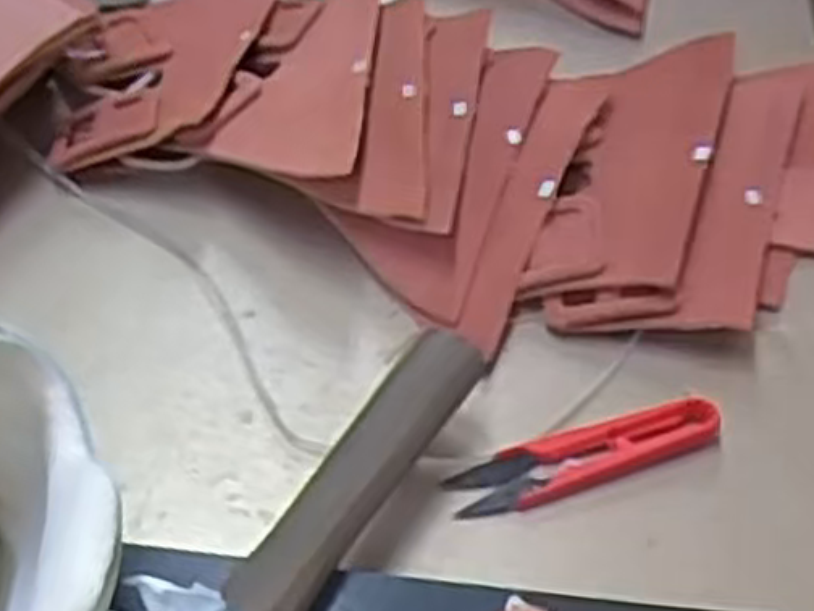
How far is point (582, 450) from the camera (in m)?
0.438
